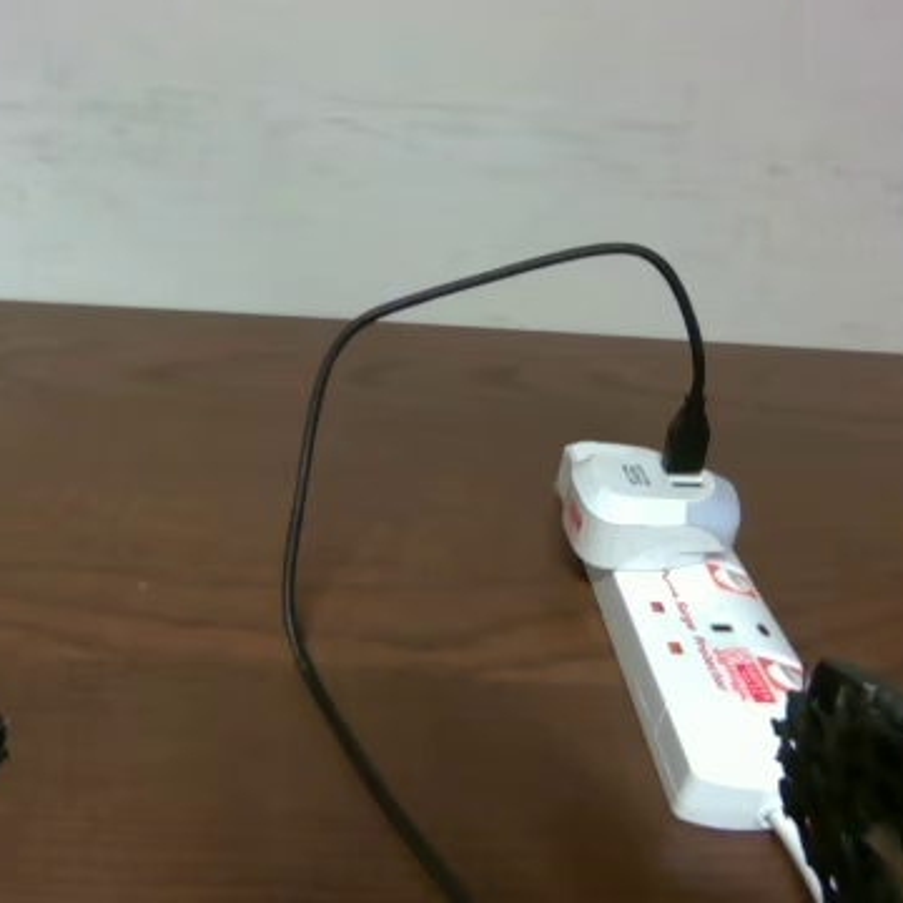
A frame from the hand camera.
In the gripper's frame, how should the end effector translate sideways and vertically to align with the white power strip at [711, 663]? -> 124 millimeters right / 126 millimeters down
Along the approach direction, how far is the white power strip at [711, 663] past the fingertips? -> 168 millimeters
